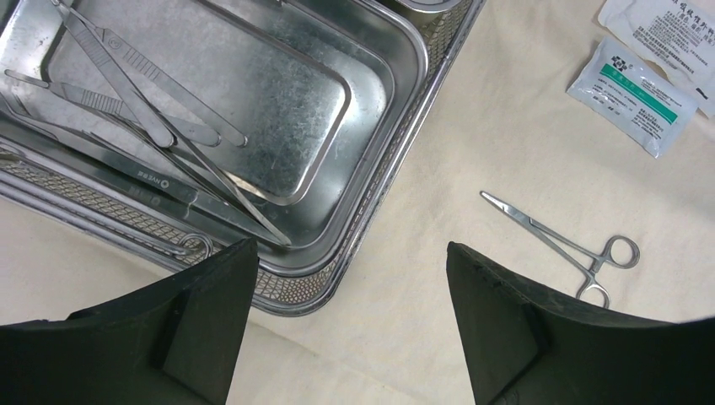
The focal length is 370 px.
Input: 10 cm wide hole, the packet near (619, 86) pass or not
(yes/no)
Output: yes
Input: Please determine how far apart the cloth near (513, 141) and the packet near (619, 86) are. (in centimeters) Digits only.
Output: 9.2
